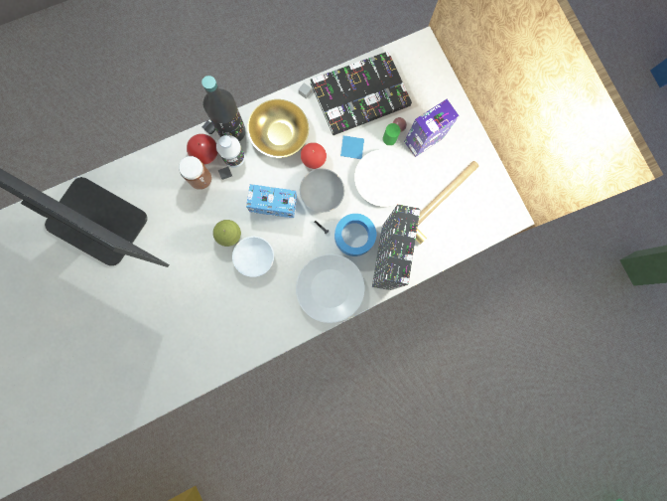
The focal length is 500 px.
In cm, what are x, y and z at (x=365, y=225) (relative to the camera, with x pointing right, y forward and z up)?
(8.9, 138.2, 7.0)

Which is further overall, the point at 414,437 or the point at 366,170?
the point at 414,437

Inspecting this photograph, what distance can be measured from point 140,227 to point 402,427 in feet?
4.188

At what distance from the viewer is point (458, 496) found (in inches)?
78.38

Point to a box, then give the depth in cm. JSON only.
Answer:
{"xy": [271, 201], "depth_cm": 134.9}

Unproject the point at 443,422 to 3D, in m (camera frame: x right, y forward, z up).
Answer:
(0.448, 2.025, -0.705)

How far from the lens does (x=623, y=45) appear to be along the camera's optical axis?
225.7cm

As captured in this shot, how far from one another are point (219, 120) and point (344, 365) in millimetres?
1149

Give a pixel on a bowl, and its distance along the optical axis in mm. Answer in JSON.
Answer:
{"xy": [278, 127], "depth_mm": 1446}

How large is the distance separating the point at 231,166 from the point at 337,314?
505 mm

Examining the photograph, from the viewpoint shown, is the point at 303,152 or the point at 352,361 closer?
the point at 303,152

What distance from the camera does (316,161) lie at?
54.38 inches

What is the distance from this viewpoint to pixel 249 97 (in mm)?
2171

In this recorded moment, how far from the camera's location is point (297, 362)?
2.041 meters

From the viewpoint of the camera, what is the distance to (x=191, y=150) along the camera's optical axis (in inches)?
53.74

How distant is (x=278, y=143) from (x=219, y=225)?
0.290m

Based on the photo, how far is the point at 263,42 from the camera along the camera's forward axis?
7.231 ft

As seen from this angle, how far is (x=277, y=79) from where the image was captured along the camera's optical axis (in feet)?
7.170
